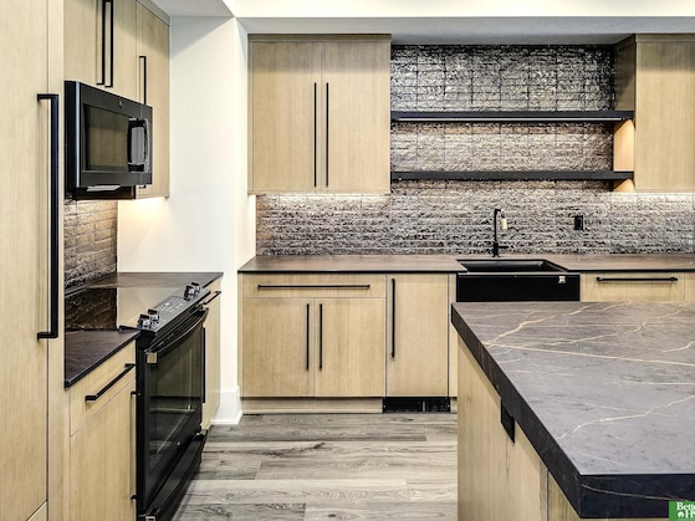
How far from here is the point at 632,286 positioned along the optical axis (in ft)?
13.6

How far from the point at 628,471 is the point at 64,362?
4.66ft

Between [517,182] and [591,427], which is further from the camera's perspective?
[517,182]

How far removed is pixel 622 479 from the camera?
1042mm

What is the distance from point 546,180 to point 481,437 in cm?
303

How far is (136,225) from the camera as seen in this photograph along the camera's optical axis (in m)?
4.08

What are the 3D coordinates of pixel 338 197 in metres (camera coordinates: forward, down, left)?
(4.81, -0.41, 0.06)

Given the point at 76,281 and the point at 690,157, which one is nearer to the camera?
the point at 76,281

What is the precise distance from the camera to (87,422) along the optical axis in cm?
203

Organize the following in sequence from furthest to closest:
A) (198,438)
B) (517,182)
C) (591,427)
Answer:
(517,182)
(198,438)
(591,427)

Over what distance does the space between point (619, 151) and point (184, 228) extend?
2743 mm

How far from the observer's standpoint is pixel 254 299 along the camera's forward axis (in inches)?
163

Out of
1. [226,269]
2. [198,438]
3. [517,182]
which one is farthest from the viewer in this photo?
[517,182]

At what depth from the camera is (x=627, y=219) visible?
4.85 m

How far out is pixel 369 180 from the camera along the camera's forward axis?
4423mm

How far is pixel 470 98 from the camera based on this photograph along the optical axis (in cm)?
477

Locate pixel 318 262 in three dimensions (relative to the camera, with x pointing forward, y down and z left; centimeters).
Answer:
(440, 1, 17)

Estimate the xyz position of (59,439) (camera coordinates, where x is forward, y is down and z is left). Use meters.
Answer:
(1.82, 0.44, 0.71)

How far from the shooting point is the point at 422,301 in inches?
165

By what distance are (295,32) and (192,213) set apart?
4.05 feet

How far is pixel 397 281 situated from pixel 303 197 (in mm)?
1007

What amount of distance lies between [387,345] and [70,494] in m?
2.48

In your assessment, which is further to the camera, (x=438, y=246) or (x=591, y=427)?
(x=438, y=246)
